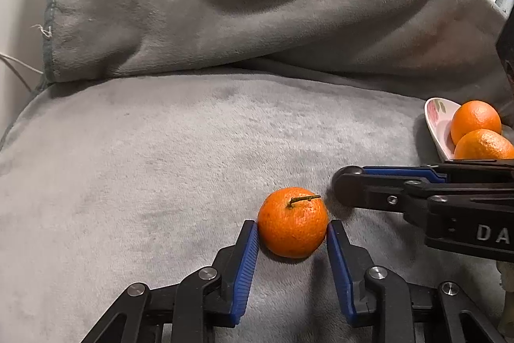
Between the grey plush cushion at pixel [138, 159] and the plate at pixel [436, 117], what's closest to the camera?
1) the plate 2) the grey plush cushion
2) the grey plush cushion
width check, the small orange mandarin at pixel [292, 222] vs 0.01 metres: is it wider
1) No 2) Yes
2) Yes
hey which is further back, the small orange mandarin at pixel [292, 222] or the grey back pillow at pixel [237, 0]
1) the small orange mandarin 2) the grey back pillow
2) the grey back pillow
